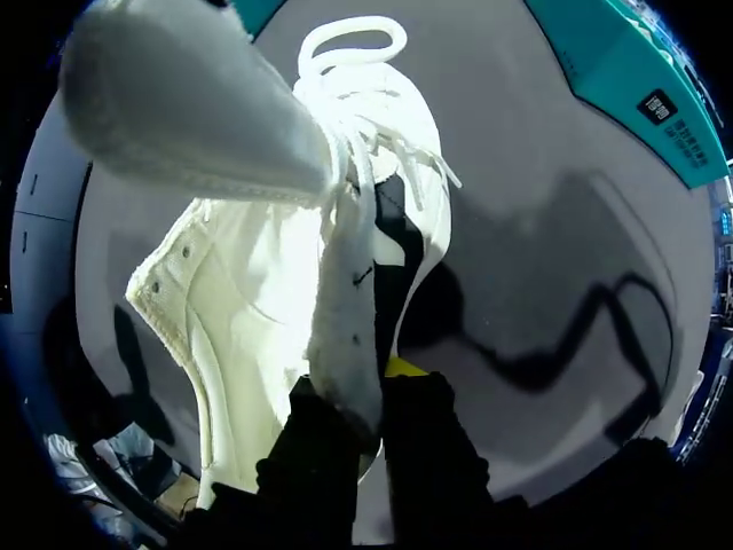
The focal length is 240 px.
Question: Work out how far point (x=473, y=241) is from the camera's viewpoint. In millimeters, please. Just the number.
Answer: 162

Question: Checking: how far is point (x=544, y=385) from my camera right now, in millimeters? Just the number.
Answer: 149

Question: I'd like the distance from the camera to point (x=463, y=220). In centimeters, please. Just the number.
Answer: 16.3

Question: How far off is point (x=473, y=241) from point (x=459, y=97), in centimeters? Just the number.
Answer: 12.8

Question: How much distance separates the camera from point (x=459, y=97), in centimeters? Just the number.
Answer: 16.5

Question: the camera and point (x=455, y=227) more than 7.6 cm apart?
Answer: yes

